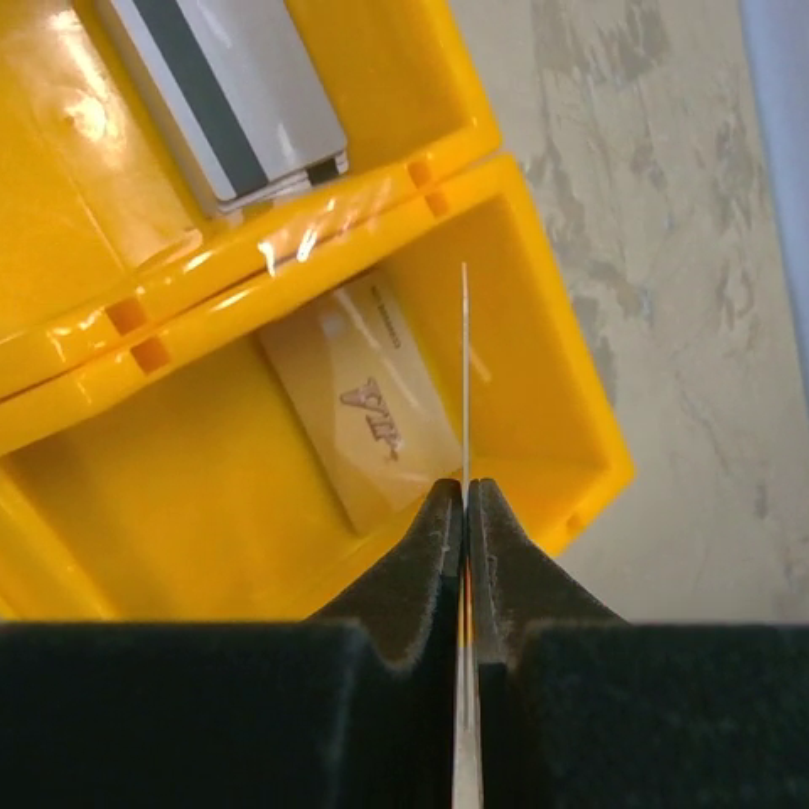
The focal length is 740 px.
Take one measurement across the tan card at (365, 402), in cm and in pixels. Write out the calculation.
Physical span: about 5.2 cm
Opposite edges: (308, 432), (427, 372)
Span in pixels = sqrt((427 - 308)^2 + (432 - 372)^2) = 133 px
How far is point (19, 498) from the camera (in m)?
0.173
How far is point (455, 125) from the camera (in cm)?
21.6
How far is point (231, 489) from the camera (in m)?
0.246
